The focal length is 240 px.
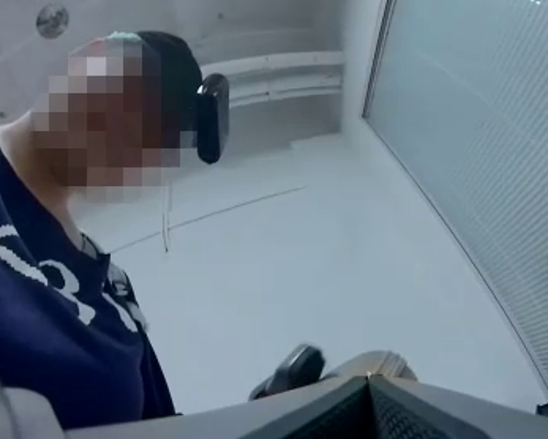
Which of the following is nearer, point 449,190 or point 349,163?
point 449,190

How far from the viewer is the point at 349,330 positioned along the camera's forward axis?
95.1 centimetres

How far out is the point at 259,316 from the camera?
1.093 metres

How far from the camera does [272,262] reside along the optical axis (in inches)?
48.91

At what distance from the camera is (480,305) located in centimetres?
78.0

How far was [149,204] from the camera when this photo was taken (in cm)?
170.4

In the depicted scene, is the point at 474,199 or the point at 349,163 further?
the point at 349,163

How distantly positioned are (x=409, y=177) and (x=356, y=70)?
2.574 ft

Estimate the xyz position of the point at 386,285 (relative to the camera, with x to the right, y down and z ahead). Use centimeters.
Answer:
(52.4, 31.2, 103.1)

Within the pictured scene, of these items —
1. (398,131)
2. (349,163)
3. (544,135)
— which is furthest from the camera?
(349,163)

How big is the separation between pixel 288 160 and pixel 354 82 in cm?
66.9

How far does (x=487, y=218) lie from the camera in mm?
673

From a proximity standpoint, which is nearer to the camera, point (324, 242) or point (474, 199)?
point (474, 199)

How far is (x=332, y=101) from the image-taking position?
1.827 m

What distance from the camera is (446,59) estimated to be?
2.290 feet

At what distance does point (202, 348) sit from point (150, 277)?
52.3 cm

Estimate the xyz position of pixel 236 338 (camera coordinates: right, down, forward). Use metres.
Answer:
(-0.199, 0.527, 1.059)

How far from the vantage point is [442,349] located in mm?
770

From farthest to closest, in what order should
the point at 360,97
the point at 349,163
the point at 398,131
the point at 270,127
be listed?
the point at 270,127, the point at 349,163, the point at 360,97, the point at 398,131

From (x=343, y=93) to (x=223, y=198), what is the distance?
3.530 ft

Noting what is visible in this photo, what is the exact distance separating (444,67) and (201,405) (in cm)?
173.0

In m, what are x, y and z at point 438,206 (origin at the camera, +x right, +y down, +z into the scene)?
(0.753, -0.089, 0.954)

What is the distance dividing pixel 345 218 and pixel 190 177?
1.117 meters
